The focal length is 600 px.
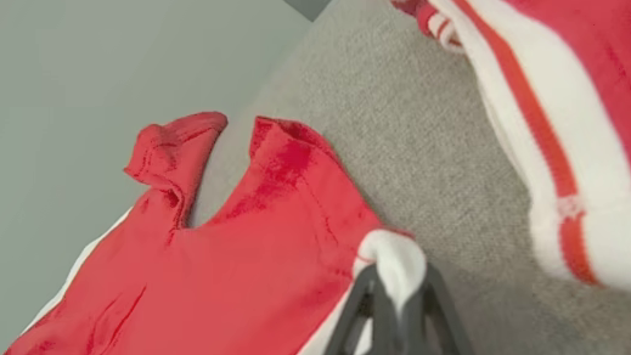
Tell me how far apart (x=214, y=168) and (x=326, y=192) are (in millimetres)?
125

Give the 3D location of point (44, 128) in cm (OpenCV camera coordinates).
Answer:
(-29.1, -5.2, 68.1)

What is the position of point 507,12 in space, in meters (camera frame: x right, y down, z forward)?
(0.035, -0.030, 0.109)

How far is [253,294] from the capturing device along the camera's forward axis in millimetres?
180

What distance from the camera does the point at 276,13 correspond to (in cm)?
63.4

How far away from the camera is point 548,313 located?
10.2cm

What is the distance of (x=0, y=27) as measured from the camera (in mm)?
610

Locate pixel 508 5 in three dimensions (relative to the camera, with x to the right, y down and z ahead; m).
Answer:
(0.036, -0.032, 0.111)

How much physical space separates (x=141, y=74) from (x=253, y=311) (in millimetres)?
530

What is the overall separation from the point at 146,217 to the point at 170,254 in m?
0.050

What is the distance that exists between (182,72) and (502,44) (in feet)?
1.929

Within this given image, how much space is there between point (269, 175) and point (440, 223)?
3.53 inches

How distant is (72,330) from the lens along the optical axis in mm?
284

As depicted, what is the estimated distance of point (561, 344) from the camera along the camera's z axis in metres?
0.097

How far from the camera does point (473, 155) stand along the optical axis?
13.9 cm

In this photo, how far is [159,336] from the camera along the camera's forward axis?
0.216m

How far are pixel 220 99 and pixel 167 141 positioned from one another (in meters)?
0.356

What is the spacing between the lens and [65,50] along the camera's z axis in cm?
63.2
